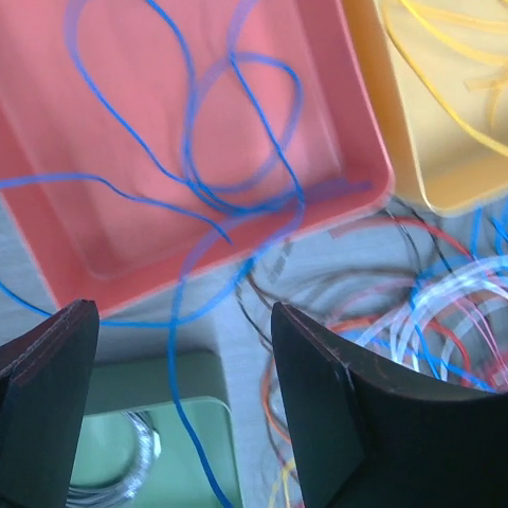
Straight-line range from the fingertips to the grey coil: 233 millimeters.
The left-right offset of the yellow bin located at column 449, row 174 with respect to the end effector is 161 millimeters right.
Ignoring sideways offset, the yellow bin is ahead of the fingertips along the tool axis by 116 millimeters.
